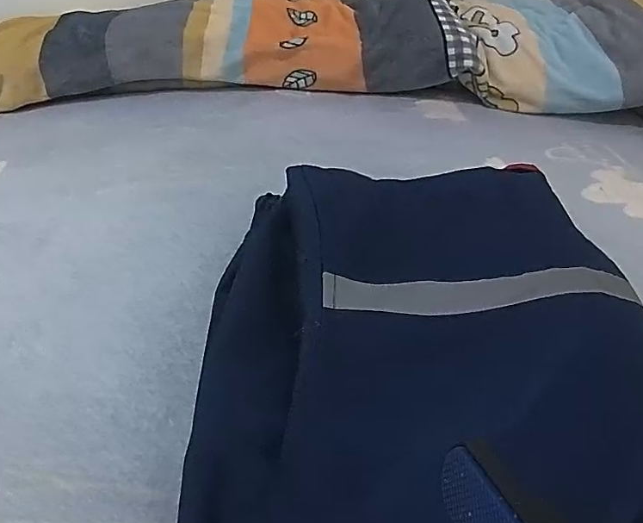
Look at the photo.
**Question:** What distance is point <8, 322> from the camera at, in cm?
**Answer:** Approx. 31.0 cm.

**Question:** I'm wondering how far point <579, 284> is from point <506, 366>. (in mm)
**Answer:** Approx. 90 mm.

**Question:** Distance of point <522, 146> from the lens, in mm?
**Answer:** Approx. 610 mm.

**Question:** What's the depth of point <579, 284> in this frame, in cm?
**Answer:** Approx. 28.9 cm.

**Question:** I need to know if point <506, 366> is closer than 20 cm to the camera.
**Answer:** No.

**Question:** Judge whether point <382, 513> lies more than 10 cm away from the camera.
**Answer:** Yes.

